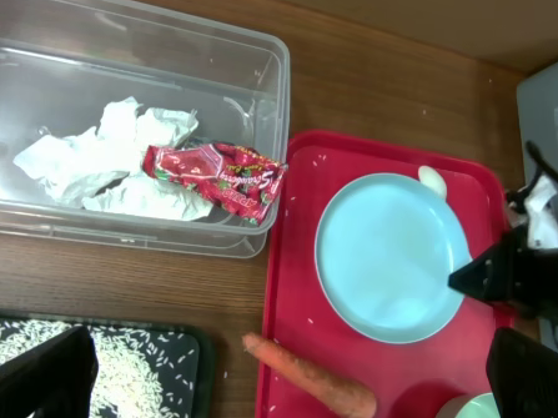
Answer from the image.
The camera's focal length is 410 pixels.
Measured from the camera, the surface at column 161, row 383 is 373 millimeters away.
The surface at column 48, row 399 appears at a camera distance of 81 millimeters.
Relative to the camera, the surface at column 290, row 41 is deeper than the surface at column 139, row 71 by 65 millimeters.
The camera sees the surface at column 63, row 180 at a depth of 357 millimeters.
